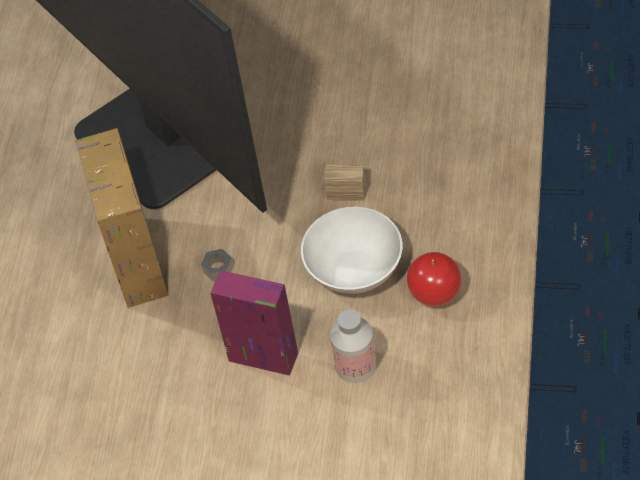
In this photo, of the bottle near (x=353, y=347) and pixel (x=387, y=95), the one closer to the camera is the bottle near (x=353, y=347).
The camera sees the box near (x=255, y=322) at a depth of 2.04 m.
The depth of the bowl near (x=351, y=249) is 2.24 m.
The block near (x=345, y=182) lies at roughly 2.26 m from the camera.
